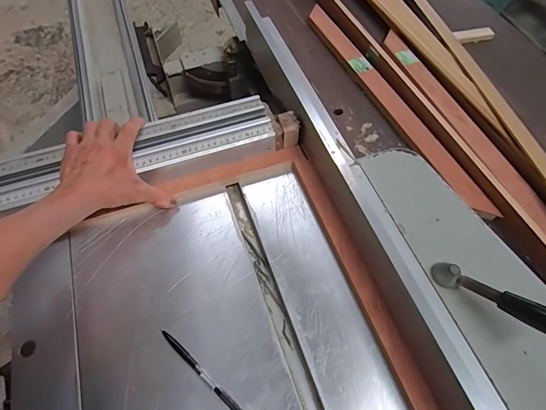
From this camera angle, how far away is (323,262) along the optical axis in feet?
1.642

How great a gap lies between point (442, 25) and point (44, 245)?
2.855 feet

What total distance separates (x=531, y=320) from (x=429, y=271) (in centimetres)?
11.2

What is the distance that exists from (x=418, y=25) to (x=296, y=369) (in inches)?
29.81

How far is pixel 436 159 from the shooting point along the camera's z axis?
592mm

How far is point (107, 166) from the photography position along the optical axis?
48.2 cm

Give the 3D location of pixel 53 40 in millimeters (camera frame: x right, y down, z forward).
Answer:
(-1423, -1065, 2250)

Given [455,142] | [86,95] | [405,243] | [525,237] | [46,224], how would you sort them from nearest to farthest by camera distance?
[46,224] → [405,243] → [525,237] → [455,142] → [86,95]

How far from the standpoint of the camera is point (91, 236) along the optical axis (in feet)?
1.716

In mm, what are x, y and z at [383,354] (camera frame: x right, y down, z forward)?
(140, 190, 441)

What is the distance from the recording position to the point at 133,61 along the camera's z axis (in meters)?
0.913

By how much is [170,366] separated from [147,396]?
0.039 m

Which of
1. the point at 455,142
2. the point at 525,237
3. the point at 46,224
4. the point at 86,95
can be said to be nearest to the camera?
the point at 46,224

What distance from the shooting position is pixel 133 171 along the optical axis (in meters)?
0.507

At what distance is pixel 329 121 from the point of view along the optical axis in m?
0.563

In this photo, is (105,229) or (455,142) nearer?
(105,229)

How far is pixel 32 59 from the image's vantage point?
2.101 m

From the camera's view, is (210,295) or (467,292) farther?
(210,295)

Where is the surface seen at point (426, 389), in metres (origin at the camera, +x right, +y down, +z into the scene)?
(0.185, 0.223, 0.419)

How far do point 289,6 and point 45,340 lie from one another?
0.832m

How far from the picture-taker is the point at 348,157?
21.02 inches

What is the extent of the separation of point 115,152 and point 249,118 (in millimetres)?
208

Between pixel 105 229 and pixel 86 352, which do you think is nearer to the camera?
pixel 86 352
